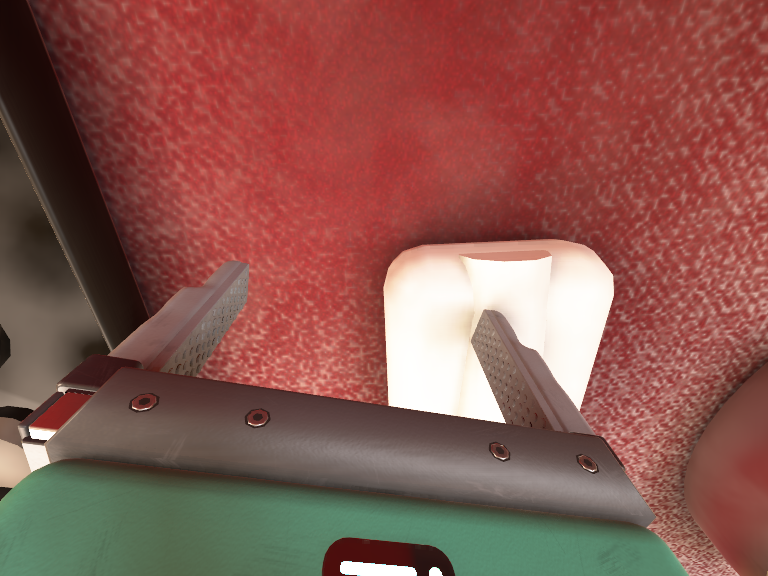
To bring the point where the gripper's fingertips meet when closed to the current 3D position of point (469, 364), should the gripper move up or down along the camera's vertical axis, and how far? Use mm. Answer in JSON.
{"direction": "down", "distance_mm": 34}

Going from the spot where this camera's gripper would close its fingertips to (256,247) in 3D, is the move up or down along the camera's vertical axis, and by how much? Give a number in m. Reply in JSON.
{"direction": "up", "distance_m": 0.034}

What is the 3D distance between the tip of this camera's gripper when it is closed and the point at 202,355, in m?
0.073

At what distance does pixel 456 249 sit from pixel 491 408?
0.089 metres

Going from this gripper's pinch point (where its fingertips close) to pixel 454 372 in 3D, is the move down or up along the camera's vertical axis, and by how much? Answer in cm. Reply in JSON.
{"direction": "down", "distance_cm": 4.0}

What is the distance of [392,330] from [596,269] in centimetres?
11.3

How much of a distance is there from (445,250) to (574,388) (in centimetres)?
11.4

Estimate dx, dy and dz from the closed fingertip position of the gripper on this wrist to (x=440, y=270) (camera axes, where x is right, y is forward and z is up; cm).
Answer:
(3.7, 1.4, 1.7)

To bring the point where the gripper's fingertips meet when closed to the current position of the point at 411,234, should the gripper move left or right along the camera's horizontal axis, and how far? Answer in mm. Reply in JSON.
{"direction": "right", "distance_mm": 26}

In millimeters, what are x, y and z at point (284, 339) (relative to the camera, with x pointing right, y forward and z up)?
(-74, 254, -38)

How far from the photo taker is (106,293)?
0.201 metres

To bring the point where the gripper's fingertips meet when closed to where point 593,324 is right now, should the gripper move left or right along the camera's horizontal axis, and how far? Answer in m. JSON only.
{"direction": "right", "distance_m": 0.121}

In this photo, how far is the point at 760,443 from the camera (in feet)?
0.866

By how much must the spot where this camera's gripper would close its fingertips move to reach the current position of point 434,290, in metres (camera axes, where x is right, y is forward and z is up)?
(0.034, 0.011, 0.007)

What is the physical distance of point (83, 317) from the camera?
236 mm

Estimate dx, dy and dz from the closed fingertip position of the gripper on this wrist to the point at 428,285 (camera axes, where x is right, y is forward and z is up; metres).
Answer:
(0.031, 0.012, 0.009)

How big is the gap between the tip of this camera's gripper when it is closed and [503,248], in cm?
8.4

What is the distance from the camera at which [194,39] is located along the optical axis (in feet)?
0.564

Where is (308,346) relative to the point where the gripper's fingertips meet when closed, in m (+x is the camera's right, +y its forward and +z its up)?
(-0.049, 0.093, -0.036)

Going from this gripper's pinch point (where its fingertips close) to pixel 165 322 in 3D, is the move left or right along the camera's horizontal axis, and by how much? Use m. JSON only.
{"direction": "left", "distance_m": 0.058}
